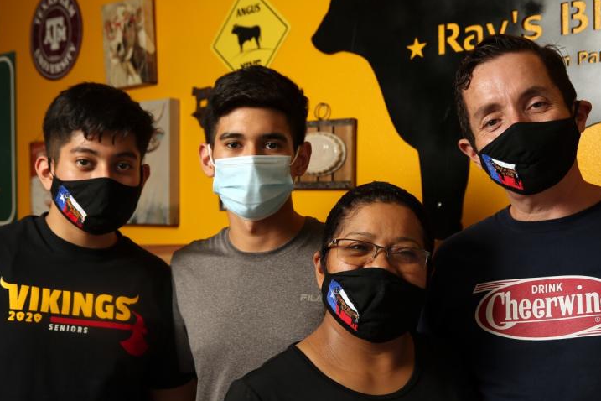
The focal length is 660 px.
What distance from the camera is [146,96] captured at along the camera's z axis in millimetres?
2656

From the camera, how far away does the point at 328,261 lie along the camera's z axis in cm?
134

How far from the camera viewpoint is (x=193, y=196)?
251 cm

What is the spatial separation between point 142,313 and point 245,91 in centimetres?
63

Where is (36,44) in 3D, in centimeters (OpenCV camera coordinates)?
(-118, -70, 306)

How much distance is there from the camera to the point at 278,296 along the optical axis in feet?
5.22

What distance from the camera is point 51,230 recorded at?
5.78 ft

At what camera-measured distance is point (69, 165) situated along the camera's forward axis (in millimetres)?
1670

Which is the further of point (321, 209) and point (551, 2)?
point (321, 209)

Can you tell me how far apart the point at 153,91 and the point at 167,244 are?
603mm

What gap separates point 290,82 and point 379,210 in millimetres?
556

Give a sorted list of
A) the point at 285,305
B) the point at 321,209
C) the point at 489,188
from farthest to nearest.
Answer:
the point at 321,209 → the point at 489,188 → the point at 285,305

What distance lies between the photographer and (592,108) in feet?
5.56

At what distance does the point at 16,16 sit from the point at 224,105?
6.43 ft

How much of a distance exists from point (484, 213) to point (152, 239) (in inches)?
52.8

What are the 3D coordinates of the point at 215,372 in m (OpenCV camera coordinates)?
(-0.20, 0.41, 1.58)

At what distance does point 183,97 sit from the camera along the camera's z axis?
2554 mm

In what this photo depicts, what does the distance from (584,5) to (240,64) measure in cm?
117

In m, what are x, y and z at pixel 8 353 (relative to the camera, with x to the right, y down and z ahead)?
(-0.71, 0.37, 1.63)

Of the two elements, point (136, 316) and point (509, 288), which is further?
point (136, 316)

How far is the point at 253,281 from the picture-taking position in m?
1.62

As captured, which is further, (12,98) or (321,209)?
(12,98)

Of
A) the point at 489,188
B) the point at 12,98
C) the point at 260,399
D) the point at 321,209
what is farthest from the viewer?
the point at 12,98
